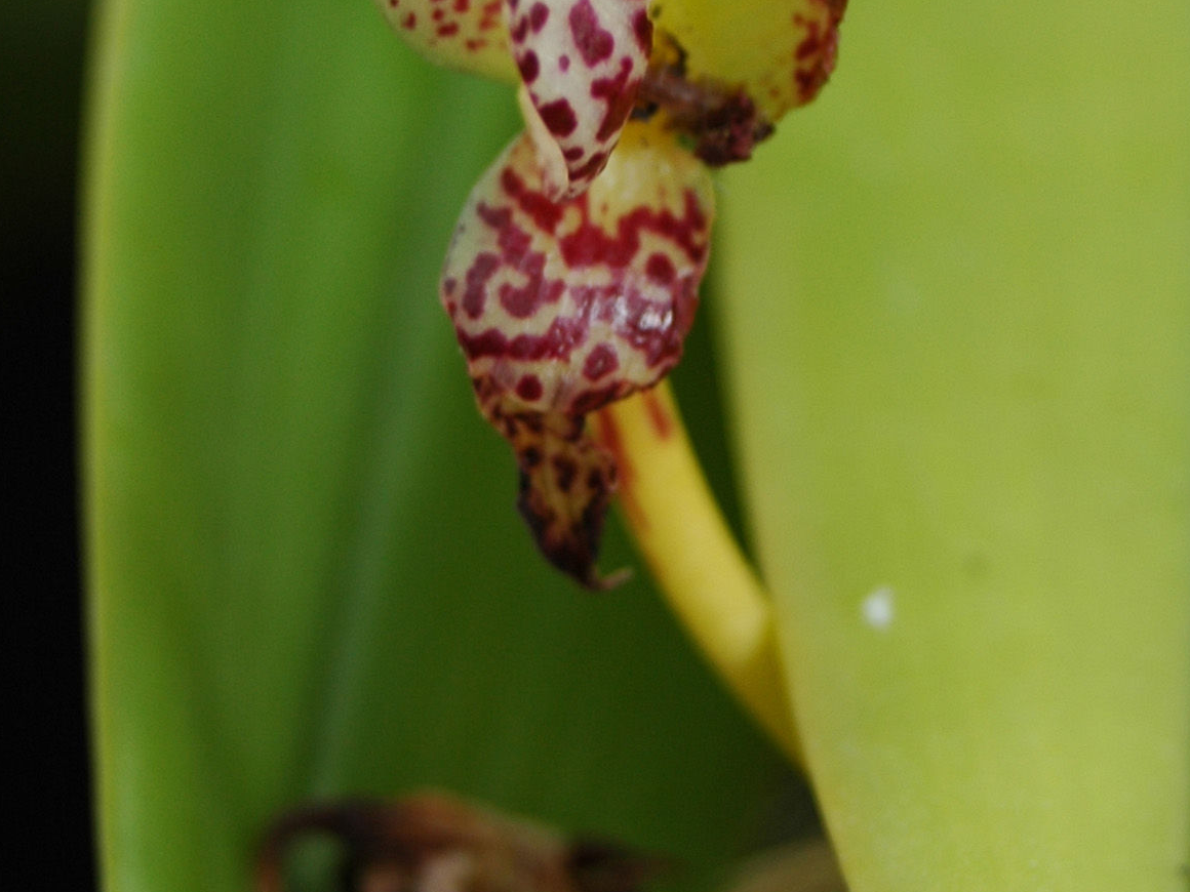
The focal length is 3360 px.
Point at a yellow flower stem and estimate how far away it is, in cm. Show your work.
Location: (697, 557)
Opposite edges: (629, 400), (795, 760)
Size in the image = √((795 - 629)² + (760 - 400)²) = 396 px
True size ≈ 1.6 cm
Depth = focal length · true size / size in the image = 3360 · 1.6 / 396 = 13.6 cm
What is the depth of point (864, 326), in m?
0.144
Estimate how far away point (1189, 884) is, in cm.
12.3
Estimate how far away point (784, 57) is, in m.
0.124
